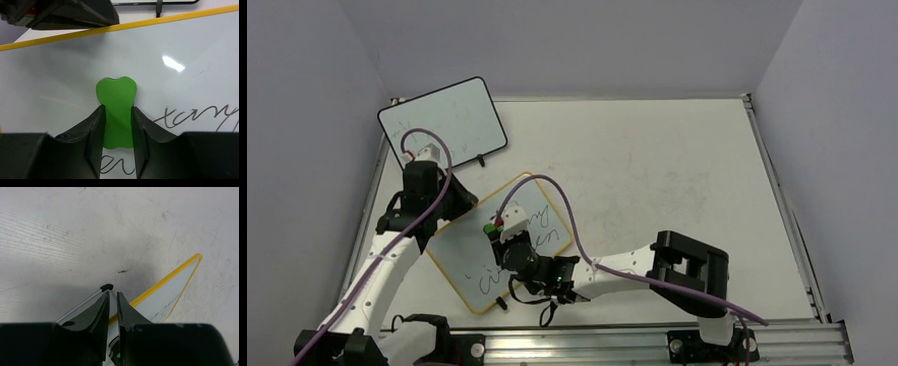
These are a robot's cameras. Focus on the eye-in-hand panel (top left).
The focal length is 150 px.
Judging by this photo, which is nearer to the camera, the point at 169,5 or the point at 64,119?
the point at 64,119

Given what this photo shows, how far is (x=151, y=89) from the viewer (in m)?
0.16

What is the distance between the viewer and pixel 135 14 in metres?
0.37

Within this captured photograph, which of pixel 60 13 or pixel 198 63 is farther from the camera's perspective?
pixel 198 63

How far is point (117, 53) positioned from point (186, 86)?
0.09m

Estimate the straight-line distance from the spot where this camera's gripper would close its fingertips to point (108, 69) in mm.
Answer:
39

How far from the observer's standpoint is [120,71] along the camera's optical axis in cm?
15.2

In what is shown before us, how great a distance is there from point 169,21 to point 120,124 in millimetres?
115

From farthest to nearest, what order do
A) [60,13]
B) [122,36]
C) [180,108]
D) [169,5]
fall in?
[169,5], [180,108], [122,36], [60,13]

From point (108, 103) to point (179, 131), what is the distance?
94 mm

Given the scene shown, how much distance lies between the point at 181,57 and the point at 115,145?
0.12 meters

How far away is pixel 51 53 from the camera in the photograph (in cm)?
14.3

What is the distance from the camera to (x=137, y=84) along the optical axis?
157 mm

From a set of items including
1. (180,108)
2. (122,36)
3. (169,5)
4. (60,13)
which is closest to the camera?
(60,13)

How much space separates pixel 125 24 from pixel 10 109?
0.15m

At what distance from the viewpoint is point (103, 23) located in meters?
0.14

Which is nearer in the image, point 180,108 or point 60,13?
point 60,13

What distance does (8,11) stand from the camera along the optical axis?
10.3 centimetres

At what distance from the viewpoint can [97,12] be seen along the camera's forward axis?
12.0 centimetres

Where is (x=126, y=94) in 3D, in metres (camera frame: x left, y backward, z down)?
(-0.008, -0.141, 0.005)

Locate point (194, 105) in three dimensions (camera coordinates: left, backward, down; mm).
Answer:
(-88, -170, 19)

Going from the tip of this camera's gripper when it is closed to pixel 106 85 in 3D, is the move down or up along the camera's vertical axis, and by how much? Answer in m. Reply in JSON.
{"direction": "up", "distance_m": 0.023}

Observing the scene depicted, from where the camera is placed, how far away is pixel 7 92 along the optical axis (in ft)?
0.50

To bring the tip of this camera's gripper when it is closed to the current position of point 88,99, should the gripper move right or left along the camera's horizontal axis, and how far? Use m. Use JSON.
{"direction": "left", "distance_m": 0.029}

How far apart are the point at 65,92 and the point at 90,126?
0.238ft

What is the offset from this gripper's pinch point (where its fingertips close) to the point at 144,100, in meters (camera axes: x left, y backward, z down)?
(-0.031, -0.012, -0.006)

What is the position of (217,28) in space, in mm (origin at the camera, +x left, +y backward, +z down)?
(-108, -158, -66)
